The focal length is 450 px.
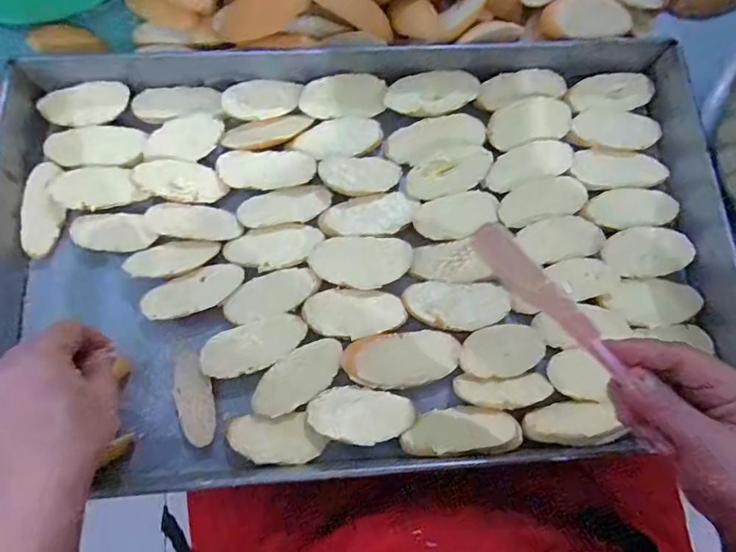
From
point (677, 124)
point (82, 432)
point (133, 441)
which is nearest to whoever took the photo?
point (82, 432)

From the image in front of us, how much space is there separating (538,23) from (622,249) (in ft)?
0.78

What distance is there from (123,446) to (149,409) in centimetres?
3.2

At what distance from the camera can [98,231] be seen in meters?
0.40

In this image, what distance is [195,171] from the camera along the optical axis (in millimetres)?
412

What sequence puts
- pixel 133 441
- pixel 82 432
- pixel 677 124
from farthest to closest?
pixel 677 124 > pixel 133 441 > pixel 82 432

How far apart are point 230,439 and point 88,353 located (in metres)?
0.12

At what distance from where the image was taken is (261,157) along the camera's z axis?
417 millimetres

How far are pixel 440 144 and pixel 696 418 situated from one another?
0.958ft

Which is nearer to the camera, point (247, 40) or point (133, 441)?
point (133, 441)

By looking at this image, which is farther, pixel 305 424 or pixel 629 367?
pixel 305 424

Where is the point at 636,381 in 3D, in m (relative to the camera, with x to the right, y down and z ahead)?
(0.157, 0.062, 0.268)

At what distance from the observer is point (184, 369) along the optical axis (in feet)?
1.24

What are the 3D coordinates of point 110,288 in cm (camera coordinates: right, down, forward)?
(-22.5, 1.1, 39.3)

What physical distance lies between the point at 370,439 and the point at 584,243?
0.839 feet

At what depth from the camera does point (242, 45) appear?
42.7 cm

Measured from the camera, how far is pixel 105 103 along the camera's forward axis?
1.381 feet

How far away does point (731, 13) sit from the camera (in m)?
0.52

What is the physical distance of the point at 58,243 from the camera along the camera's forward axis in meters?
0.40

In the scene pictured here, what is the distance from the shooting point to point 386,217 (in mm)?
406

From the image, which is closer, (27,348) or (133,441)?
(27,348)

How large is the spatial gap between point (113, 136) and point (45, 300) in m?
0.16

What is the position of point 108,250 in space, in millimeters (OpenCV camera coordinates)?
(-229, -23, 398)
